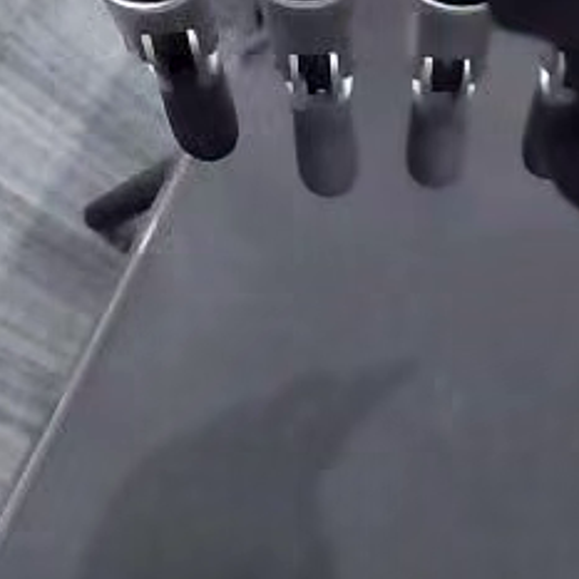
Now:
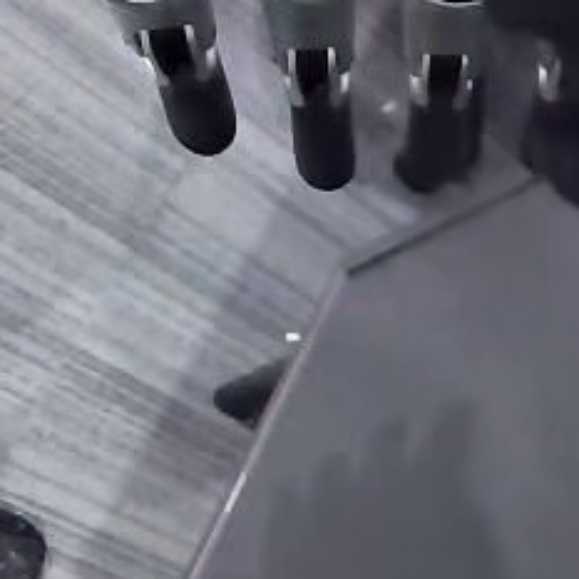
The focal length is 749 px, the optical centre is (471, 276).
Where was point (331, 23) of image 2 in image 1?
on the gripper
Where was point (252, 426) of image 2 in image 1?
[121, 250]
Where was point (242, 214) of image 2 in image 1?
[110, 37]
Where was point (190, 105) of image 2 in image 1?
on the gripper
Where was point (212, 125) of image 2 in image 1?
on the gripper
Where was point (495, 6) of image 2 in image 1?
on the gripper
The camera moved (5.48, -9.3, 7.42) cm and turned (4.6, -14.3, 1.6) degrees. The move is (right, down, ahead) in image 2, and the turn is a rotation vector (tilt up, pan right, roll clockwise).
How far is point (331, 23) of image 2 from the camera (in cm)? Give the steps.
Same point in image 1: it moves with the camera, so can't triangulate
Estimated depth ~ 16.5 cm
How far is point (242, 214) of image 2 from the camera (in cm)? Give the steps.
Same point in image 1: (110, 37)
Lens distortion: small
Corrected for the turn = (110, 37) rotated by (-4.6, 14.3, -1.6) degrees = (319, 125)
Shift in y = 125 - 214 = -89 px
Pixels from centre = 125 - 276 = -151 px
Depth = (focal length * move down - pixels from centre * move ahead) / shift = (749 * (-9.3) - (-151) * 7.42) / (-89) = (-6965.7 - (-1120.42)) / (-89) = -5845.28 / (-89) = 65.7 cm
